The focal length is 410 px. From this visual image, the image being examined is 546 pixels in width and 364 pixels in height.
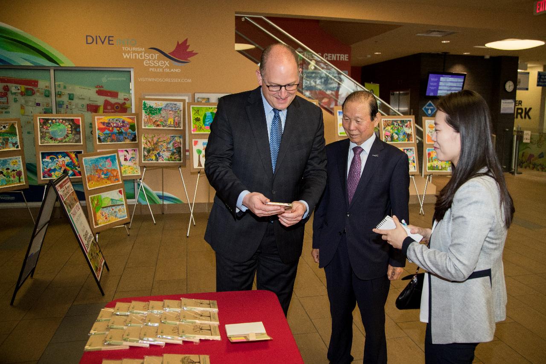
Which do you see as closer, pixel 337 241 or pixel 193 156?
pixel 337 241

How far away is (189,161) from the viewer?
720cm

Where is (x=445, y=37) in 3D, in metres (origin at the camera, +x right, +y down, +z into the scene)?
(4.11, -3.45, 9.91)

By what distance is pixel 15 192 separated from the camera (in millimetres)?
6680

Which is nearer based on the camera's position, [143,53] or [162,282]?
[162,282]

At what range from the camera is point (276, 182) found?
2.23 meters

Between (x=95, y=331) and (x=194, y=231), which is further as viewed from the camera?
(x=194, y=231)

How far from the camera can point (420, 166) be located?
996 centimetres

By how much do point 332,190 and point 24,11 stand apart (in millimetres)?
6170

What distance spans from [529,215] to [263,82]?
7.02m

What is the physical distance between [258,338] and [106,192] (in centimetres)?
444

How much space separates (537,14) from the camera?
289 inches

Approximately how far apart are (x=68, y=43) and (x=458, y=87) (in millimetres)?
10903

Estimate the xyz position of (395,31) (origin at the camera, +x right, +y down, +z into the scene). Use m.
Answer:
(2.79, -3.41, 9.42)

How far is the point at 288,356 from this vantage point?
1466mm

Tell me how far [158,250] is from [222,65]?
11.0 feet

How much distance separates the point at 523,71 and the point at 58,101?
1455cm

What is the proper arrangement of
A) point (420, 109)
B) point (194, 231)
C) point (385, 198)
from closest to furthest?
point (385, 198)
point (194, 231)
point (420, 109)

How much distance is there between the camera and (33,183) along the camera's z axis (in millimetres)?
6738

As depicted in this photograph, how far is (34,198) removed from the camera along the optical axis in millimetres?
6777

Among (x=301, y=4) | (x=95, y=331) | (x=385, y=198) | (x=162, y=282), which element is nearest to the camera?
(x=95, y=331)

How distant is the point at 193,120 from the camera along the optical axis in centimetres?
627

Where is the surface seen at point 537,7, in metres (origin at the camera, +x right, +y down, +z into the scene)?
(4.51, -2.98, 7.06)
